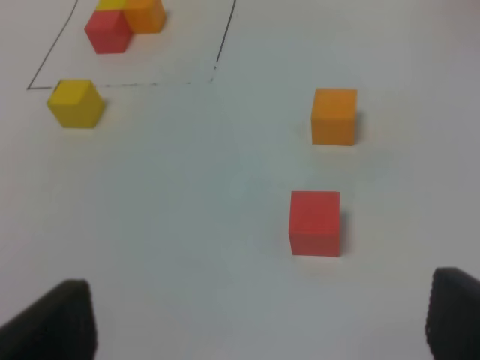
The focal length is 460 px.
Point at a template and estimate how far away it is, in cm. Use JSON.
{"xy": [176, 56], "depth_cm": 58.9}
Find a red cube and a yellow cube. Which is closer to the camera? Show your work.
Red cube: at (315, 222), depth ≈ 36.6 cm
Yellow cube: at (76, 102), depth ≈ 50.0 cm
Depths: 36.6 < 50.0
Closer to the camera: red cube
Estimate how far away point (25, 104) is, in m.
0.575
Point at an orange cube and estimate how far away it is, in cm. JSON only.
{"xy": [335, 115], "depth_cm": 42.9}
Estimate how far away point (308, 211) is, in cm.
37.3
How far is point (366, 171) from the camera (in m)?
0.435
